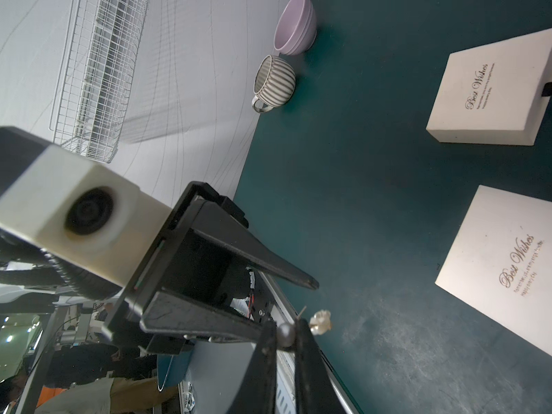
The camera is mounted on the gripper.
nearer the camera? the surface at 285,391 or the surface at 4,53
The surface at 285,391.
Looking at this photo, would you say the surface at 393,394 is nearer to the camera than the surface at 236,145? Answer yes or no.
yes
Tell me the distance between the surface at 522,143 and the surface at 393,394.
Straight line: 10.6 inches.
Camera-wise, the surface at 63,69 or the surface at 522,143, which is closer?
Going with the surface at 522,143.
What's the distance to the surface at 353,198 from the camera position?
13.9 inches from the camera.
